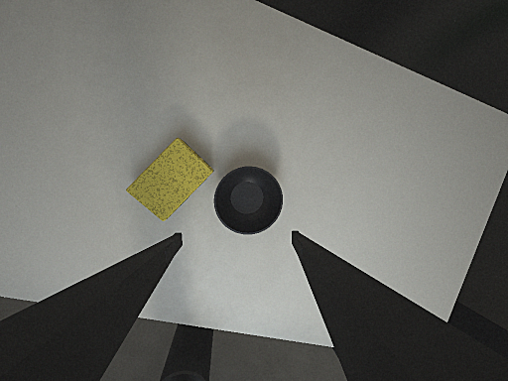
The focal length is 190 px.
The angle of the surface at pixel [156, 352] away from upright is 0 deg.
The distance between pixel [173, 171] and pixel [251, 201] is 5.2 inches.
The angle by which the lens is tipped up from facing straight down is 10 deg.
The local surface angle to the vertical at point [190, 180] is 90 deg.
